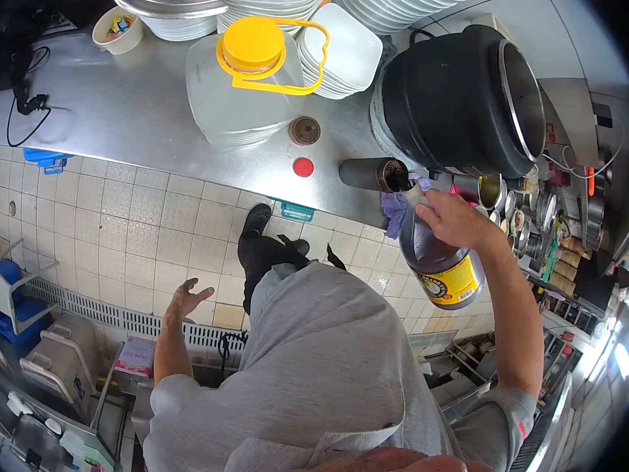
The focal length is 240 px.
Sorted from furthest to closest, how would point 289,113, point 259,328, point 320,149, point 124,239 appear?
point 124,239
point 320,149
point 289,113
point 259,328

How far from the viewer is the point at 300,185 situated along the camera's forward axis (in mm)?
500

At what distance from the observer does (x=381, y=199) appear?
0.578 m

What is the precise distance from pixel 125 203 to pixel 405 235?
1.337 meters

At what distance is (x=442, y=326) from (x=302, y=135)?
2655mm

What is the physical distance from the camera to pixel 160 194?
43.26 inches

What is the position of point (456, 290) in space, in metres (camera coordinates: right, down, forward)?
(0.278, 0.104, 0.404)

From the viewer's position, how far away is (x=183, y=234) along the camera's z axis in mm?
1195

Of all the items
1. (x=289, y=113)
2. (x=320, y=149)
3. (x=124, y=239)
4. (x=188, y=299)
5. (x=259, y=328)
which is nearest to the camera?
(x=259, y=328)

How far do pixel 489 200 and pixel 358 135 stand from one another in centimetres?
53.0

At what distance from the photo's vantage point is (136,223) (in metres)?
1.067

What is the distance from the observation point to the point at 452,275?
382mm

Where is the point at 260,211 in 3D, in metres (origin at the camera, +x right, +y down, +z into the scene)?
(-0.282, -0.129, 1.245)

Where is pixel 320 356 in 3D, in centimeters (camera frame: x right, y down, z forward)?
(0.9, 13.5, 24.7)

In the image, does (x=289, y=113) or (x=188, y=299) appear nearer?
(x=289, y=113)

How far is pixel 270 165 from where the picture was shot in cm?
46.8

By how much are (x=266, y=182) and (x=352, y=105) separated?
0.266m

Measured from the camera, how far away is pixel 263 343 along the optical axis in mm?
333

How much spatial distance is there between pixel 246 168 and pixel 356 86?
263 mm

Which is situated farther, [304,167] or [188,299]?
[188,299]

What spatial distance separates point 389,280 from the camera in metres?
1.813

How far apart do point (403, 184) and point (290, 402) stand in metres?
0.363

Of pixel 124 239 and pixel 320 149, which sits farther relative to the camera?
pixel 124 239
